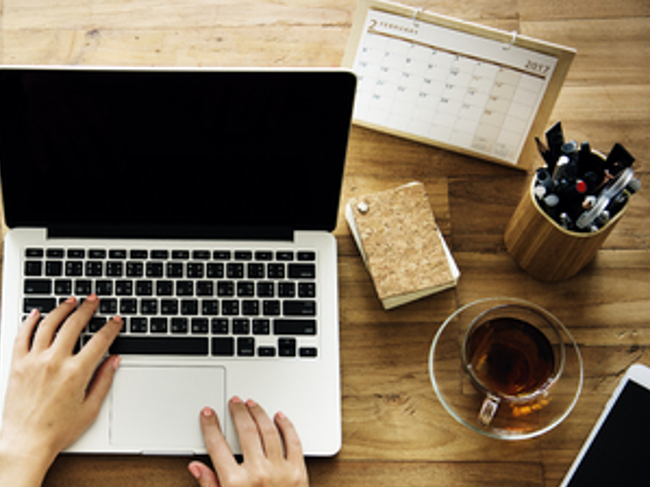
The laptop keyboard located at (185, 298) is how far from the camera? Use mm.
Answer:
It's about 977 mm away.
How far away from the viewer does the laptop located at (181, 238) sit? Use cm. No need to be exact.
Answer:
Roughly 99 cm from the viewpoint.
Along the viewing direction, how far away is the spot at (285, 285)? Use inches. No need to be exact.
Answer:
It's about 39 in away.
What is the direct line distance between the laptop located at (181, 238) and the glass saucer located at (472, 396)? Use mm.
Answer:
I'd say 305 mm.
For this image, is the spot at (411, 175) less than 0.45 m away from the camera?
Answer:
nope
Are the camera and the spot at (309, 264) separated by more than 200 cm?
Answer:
nope
